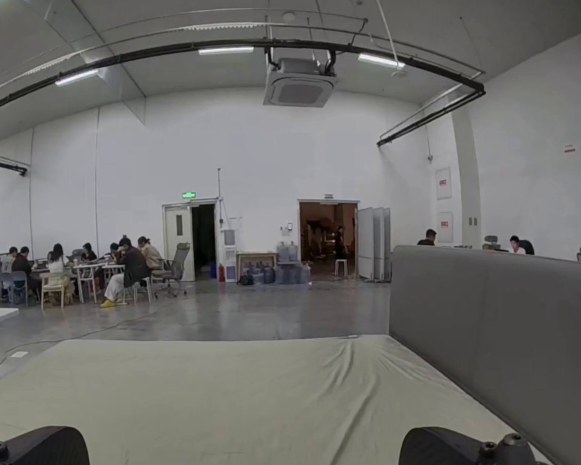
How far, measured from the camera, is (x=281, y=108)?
7.558m

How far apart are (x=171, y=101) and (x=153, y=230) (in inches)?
145.23

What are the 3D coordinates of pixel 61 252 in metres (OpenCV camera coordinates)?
(-4.405, 0.180, 4.306)

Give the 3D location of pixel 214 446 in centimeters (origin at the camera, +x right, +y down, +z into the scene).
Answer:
(-18.6, 55.5, 57.8)

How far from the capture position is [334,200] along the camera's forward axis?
7677mm

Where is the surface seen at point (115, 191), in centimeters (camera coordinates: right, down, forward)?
(-461.9, -130.4, 672.0)

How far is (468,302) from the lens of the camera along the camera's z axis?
90.8 centimetres

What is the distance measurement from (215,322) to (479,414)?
3.359 m

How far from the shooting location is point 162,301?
15.515 feet

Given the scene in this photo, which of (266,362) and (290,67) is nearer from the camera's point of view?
(266,362)

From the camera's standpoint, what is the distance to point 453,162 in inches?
281.19

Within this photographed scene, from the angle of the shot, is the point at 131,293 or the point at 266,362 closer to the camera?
the point at 266,362

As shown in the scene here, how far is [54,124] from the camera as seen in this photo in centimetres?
642.0

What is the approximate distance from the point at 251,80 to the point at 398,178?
15.865 ft

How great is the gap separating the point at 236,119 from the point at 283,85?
12.224ft

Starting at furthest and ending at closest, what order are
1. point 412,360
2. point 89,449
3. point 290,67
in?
point 290,67 → point 412,360 → point 89,449

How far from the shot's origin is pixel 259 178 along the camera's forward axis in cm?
738.2

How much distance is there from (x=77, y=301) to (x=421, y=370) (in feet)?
19.932

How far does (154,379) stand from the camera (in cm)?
92.8

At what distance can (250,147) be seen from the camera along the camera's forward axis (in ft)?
24.207

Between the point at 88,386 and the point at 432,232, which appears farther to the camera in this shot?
the point at 432,232

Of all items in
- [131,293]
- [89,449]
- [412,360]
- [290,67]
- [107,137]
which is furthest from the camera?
[107,137]

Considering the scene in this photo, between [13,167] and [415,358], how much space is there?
9871 millimetres
